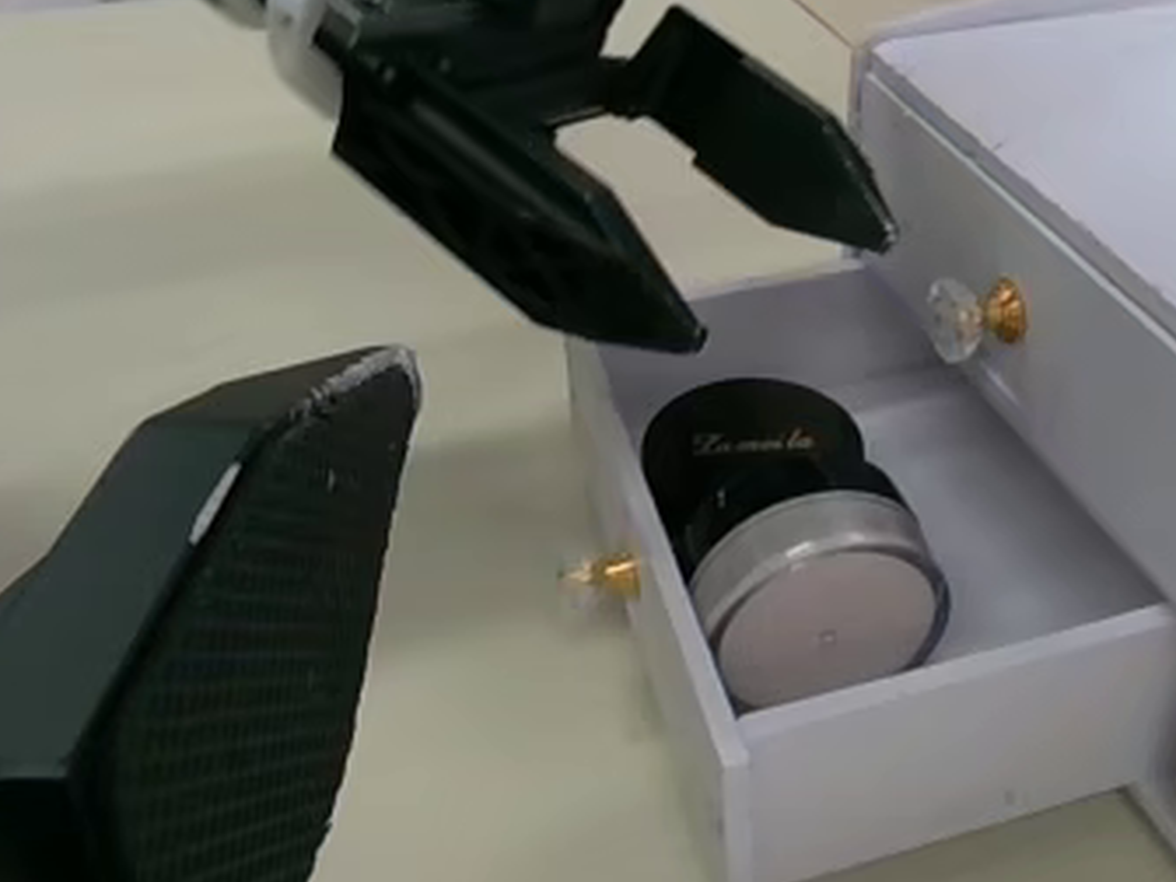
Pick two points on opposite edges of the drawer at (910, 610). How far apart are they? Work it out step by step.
Actual size ≈ 14.1 cm
Opposite edges: (800, 278), (981, 823)
Size in pixels = sqrt((981 - 800)^2 + (823 - 278)^2) = 574 px
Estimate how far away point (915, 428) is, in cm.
36.4
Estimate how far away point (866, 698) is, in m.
0.26
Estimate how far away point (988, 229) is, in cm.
29.6
